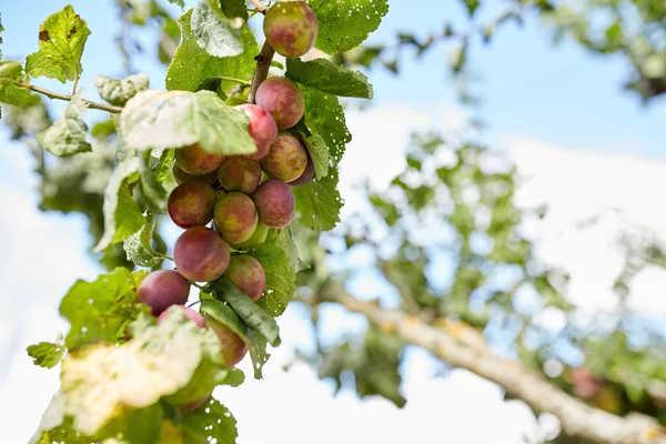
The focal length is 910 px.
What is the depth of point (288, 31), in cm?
55.8
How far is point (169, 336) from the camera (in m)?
0.49
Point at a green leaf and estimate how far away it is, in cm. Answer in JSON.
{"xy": [140, 363], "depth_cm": 48.1}
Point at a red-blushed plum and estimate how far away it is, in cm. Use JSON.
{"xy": [201, 254], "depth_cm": 54.1}
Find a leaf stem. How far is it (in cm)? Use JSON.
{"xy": [69, 98], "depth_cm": 58.6}
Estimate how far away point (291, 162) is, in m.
0.58
